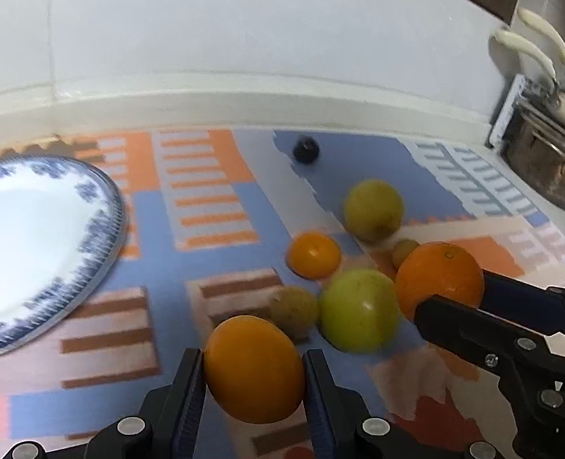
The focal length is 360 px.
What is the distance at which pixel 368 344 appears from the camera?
187 mm

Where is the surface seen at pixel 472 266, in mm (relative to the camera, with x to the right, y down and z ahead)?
(84, 14, 144)

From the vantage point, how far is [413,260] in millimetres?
149

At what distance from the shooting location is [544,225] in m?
0.415

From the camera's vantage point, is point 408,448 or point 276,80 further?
point 276,80

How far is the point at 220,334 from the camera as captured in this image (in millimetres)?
110

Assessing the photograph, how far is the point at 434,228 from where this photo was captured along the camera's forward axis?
33.6 cm

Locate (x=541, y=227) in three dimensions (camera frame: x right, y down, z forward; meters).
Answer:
(0.363, -0.013, 0.412)

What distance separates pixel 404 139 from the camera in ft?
1.632

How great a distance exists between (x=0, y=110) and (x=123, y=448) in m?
0.393

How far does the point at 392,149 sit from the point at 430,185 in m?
0.081

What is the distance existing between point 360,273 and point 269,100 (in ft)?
0.960

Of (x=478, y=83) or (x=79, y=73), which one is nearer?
(x=79, y=73)

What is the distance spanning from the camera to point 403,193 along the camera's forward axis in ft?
1.223

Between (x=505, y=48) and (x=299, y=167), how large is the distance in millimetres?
498

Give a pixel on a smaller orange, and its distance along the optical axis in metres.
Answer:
(255, 368), 0.101 metres

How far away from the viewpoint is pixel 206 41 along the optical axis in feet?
1.173

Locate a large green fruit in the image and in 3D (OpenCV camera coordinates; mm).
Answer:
(360, 309), at (42, 42, 185)

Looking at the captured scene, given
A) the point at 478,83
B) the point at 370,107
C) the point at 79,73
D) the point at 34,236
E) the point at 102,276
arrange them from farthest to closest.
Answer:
the point at 478,83
the point at 370,107
the point at 79,73
the point at 34,236
the point at 102,276
